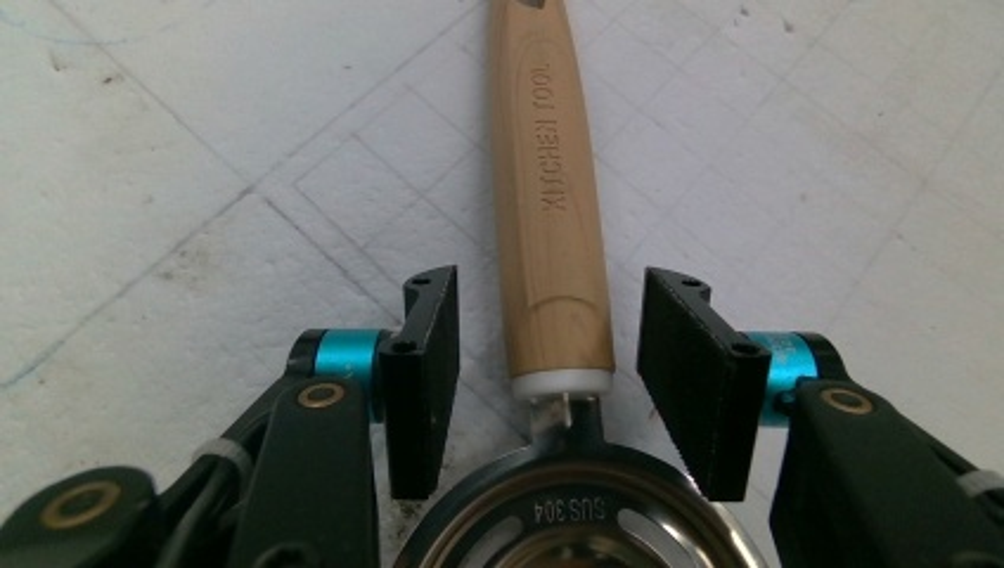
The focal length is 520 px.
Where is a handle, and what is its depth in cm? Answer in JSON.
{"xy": [555, 297], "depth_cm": 10.0}
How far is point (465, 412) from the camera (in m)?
0.110
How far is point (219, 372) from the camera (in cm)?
10.8
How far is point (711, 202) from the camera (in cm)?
13.2
